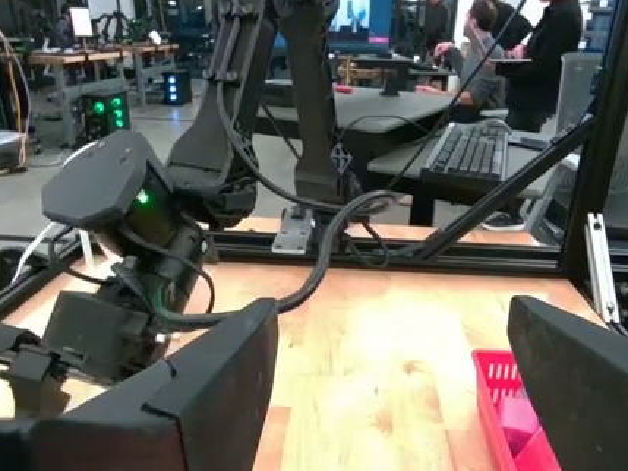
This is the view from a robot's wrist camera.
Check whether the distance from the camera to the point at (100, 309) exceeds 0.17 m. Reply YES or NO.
YES
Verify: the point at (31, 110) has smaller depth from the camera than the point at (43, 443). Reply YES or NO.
NO
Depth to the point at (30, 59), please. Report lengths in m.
3.89
